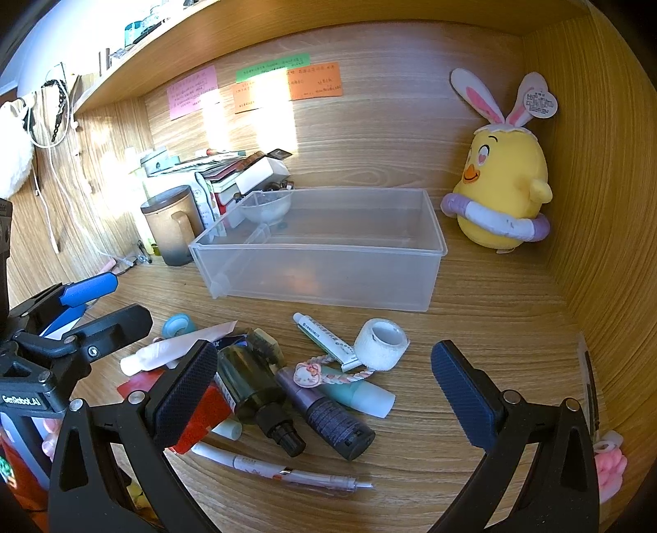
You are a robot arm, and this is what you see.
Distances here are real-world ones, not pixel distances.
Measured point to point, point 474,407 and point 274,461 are 0.143 m apart.
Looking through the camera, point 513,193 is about 0.222 m away.
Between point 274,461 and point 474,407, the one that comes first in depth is point 474,407.
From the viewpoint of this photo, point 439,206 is 0.412 m away.
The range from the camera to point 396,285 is 0.224 m.
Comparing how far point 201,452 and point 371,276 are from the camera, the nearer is point 201,452.
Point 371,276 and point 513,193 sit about 0.199 m from each other.
